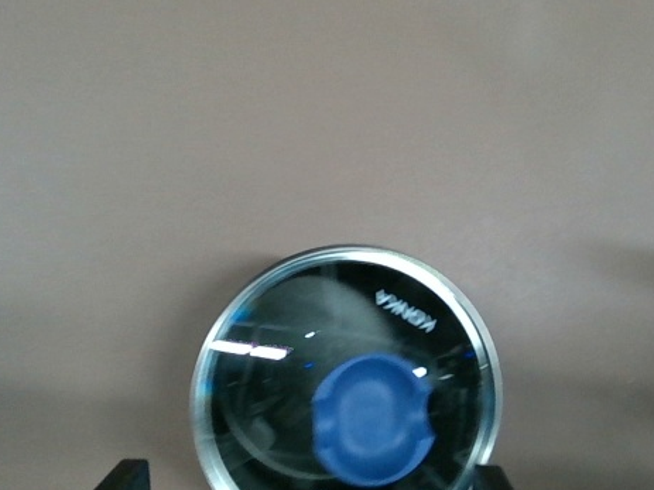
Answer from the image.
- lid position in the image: 345,422
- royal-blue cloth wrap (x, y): not in the image
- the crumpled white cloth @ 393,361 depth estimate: not in view
